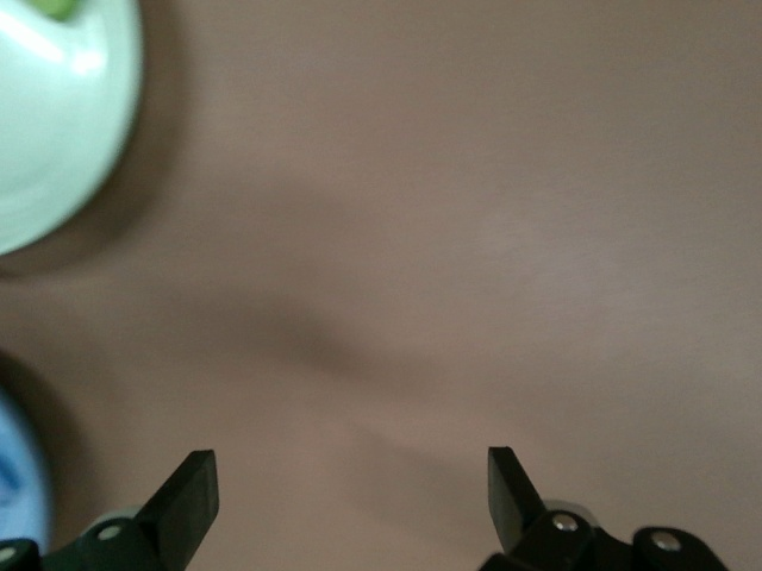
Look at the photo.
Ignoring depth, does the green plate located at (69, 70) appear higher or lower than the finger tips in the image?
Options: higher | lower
higher
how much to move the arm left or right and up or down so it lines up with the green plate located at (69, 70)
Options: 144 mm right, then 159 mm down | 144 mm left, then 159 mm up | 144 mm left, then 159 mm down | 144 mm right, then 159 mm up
144 mm left, then 159 mm up
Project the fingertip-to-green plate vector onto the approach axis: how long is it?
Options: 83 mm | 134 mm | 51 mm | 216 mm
83 mm
